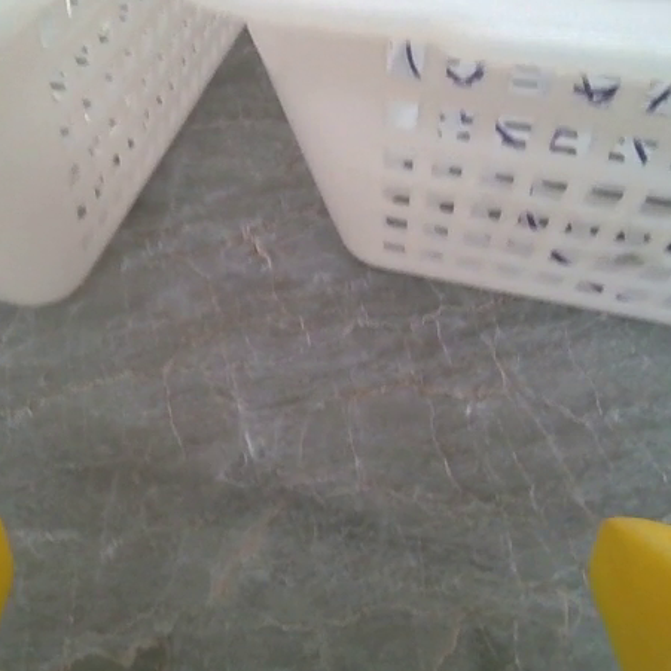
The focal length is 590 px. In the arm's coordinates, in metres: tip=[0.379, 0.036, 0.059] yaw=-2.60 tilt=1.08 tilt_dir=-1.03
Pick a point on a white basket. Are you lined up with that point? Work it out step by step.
White basket: at (6, 104)
Where the gripper would land if lowered vertically: (306, 607)
Gap right in the image ≈ -0.054 m
Gap up in the image ≈ 0.073 m
Image right, in the arm's axes = (cos(yaw), sin(yaw)) = (cos(-2.60), sin(-2.60)) = (-0.857, -0.516)
Image up, in the arm's axes = (-sin(yaw), cos(yaw)) = (0.516, -0.857)
Move = gap right × image right + gap up × image up = -0.054 × (-0.857, -0.516) + 0.073 × (0.516, -0.857) = (0.084, -0.035) m
Target = tip + move = (0.379, 0.036) + (0.084, -0.035) = (0.463, 0.001) m
Distance to move = √(0.084² + (-0.035)²) = 0.091 m
Lined up (within 0.02 m)? 0.091 ≥ 0.02, so no
